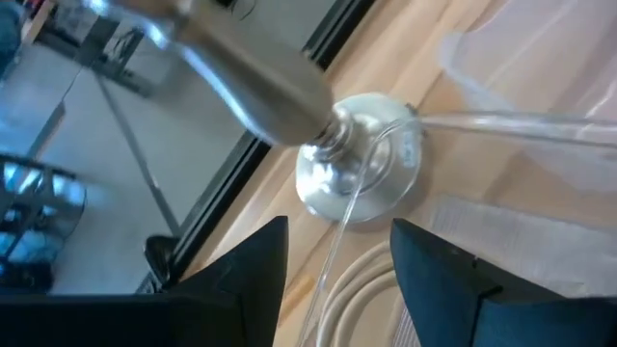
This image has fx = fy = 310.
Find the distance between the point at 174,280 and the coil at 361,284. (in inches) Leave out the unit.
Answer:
9.8
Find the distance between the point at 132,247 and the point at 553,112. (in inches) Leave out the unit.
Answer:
82.6
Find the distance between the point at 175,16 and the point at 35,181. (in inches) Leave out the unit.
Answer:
131.7
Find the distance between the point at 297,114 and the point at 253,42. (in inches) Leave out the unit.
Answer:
1.9
